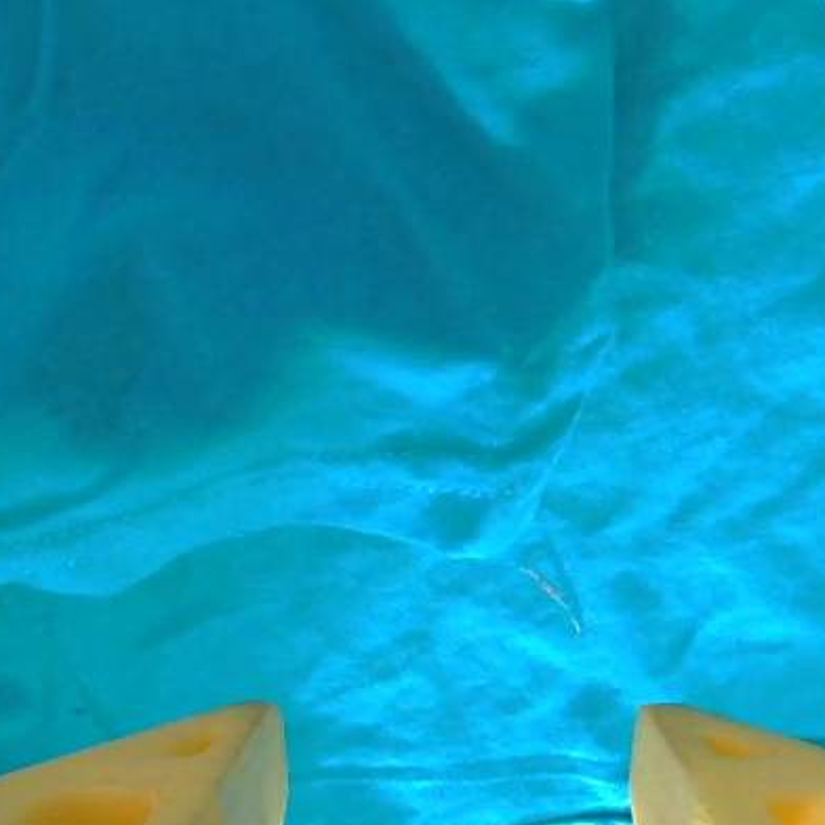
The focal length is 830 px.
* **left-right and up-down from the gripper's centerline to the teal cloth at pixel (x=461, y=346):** 0 cm right / 2 cm up
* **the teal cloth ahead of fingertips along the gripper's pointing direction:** 5 cm
